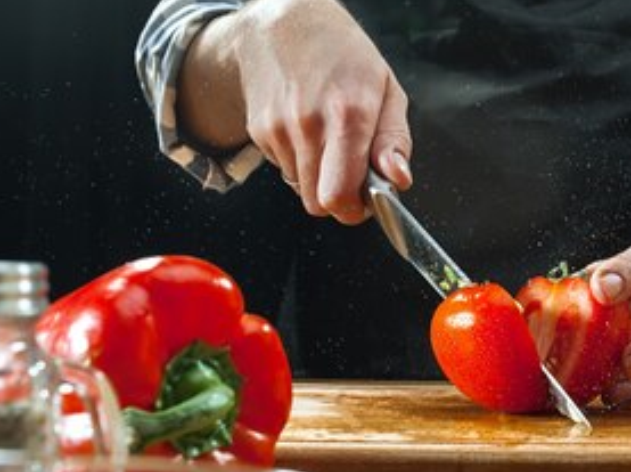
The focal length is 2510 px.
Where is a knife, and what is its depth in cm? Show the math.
Position in the image: (440, 267)
Opposite edges: (367, 172), (586, 429)
Apparent size = sqrt((586 - 367)^2 + (429 - 172)^2) = 338 px
Physical size ≈ 18.8 cm
Depth = focal length * physical size / apparent size = 2510 * 18.8 / 338 = 139.6 cm
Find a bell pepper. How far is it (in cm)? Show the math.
Position in the image: (178, 359)
Opposite edges: (78, 288), (281, 429)
Apparent size = sqrt((281 - 78)^2 + (429 - 288)^2) = 247 px
Physical size ≈ 10.7 cm
Depth = focal length * physical size / apparent size = 2510 * 10.7 / 247 = 108.7 cm
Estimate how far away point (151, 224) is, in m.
2.09
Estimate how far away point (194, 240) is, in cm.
206.0
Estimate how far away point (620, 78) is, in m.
1.74
